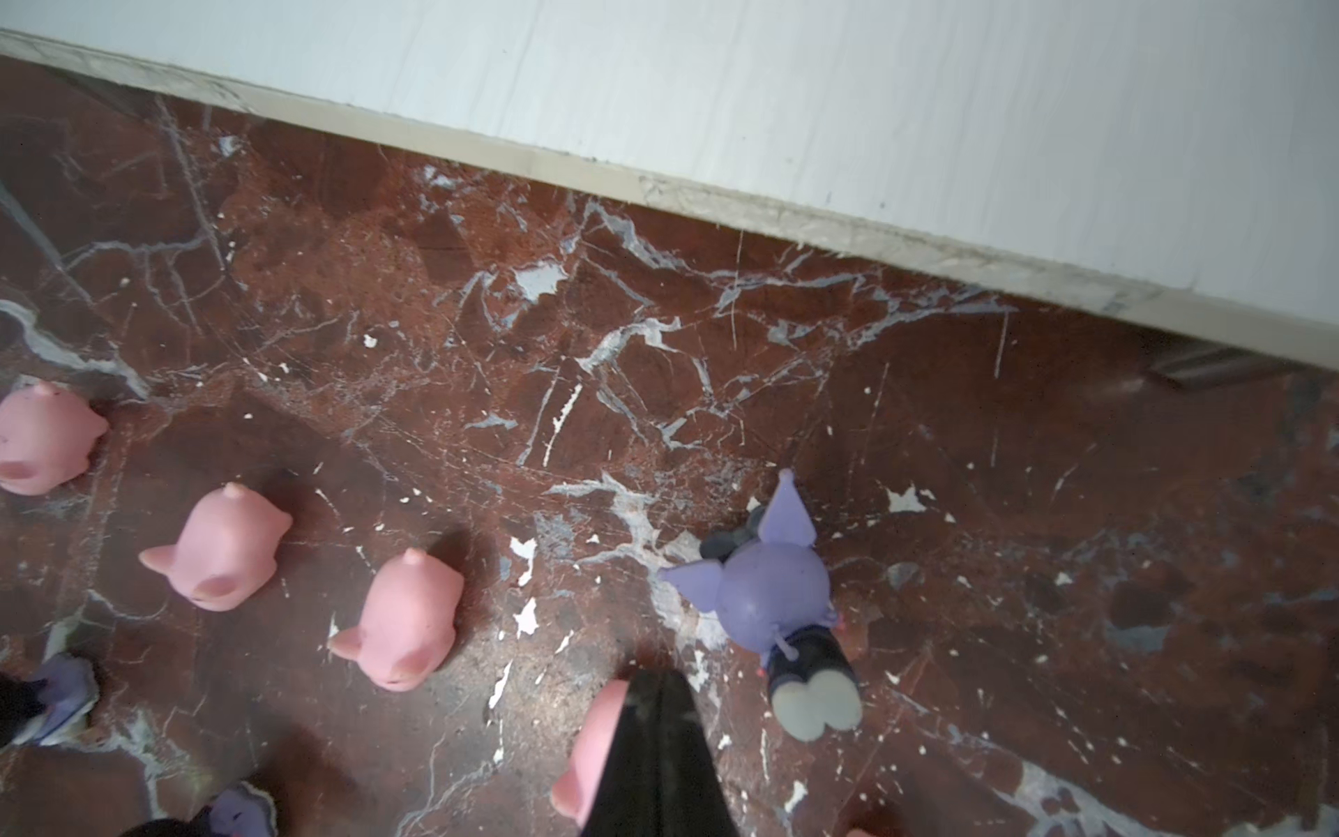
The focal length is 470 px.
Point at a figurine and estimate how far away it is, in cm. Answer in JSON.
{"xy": [402, 640], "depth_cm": 16.1}
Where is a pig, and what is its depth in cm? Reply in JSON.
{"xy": [216, 565], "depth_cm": 17.7}
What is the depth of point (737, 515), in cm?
17.0
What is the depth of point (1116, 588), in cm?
15.0
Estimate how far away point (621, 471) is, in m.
0.179
